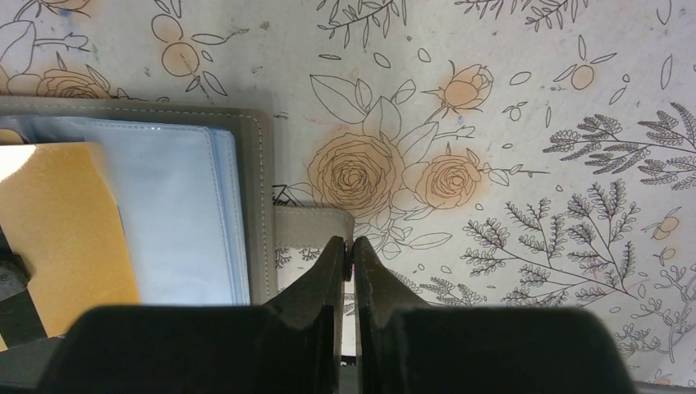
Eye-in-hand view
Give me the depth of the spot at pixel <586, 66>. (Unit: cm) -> ~14 centimetres.
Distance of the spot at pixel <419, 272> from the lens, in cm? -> ~18 centimetres.
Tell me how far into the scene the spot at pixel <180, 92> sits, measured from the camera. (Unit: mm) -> ~128 millimetres.
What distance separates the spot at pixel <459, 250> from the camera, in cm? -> ~17 centimetres.
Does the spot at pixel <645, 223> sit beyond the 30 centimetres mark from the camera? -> No.
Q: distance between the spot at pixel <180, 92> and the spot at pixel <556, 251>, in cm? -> ~19 centimetres.
